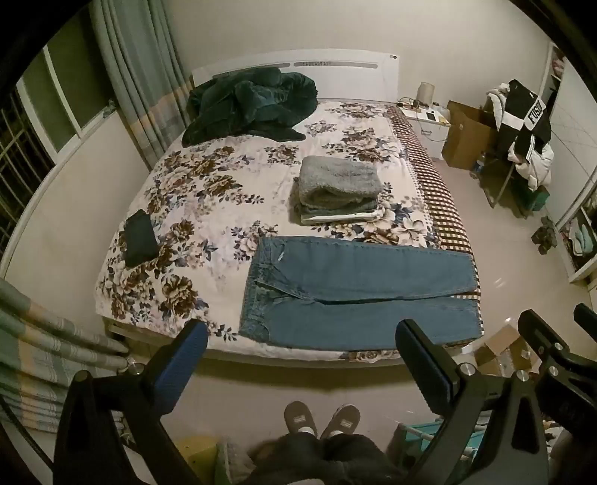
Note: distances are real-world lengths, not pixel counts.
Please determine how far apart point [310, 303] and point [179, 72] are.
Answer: Between point [310, 303] and point [179, 72], the distance is 196.9 cm.
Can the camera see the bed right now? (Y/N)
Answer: Y
